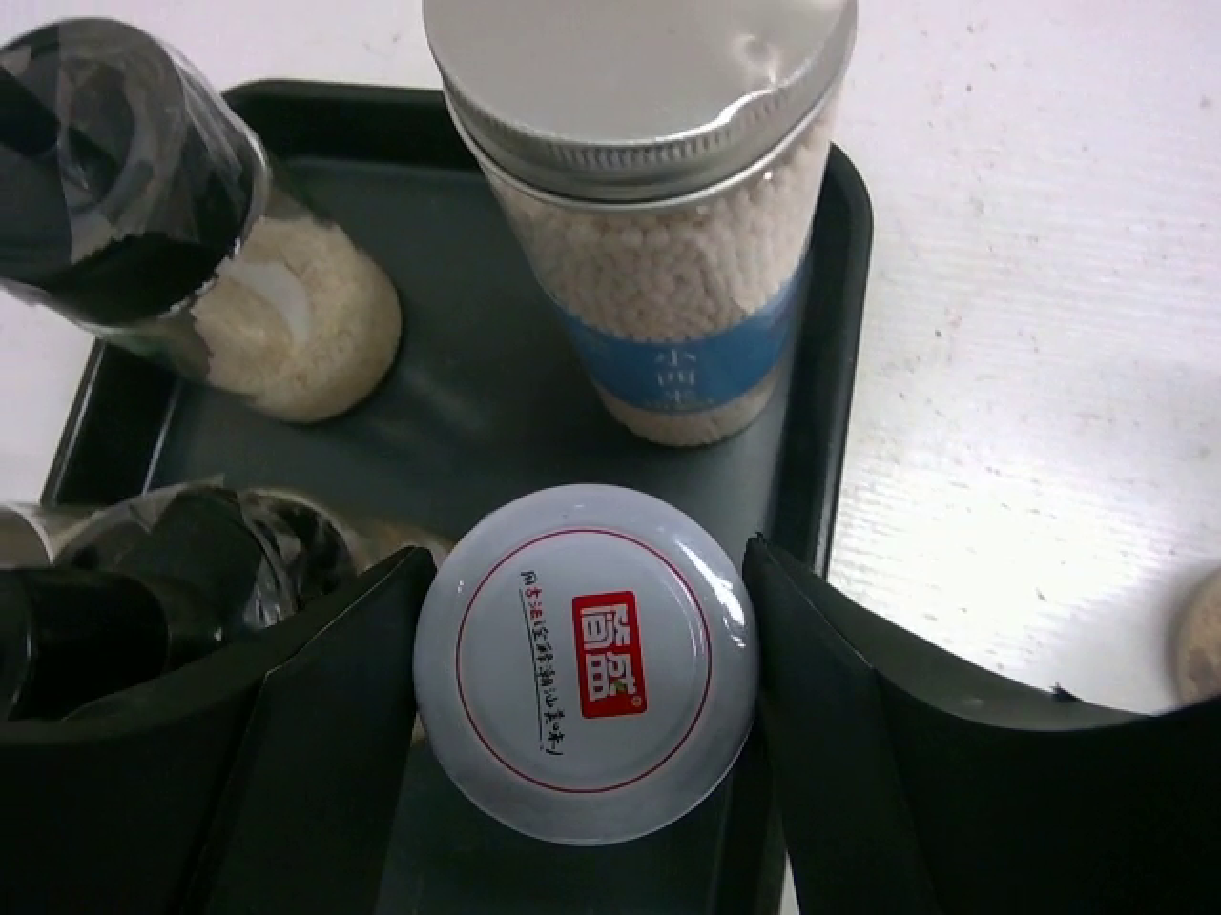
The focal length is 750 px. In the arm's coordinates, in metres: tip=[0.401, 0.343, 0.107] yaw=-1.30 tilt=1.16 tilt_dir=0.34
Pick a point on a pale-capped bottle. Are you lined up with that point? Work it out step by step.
Pale-capped bottle: pixel (586, 668)
Where the gripper would land if lowered vertically: (588, 561)
Gap right in the image ≈ 0.002 m
Gap up in the image ≈ -0.021 m
Image right, in the arm's axes = (cos(yaw), sin(yaw)) = (cos(-1.30), sin(-1.30)) = (0.267, -0.964)
Image up, in the arm's axes = (-sin(yaw), cos(yaw)) = (0.964, 0.267)
Move = gap right × image right + gap up × image up = 0.002 × (0.267, -0.964) + (-0.021) × (0.964, 0.267) = (-0.020, -0.008) m
Goal = tip + move = (0.401, 0.343) + (-0.020, -0.008) = (0.381, 0.335) m
Distance to move = √((-0.020)² + (-0.008)²) = 0.022 m
Lined up (within 0.02 m)? 0.022 ≥ 0.02, so no
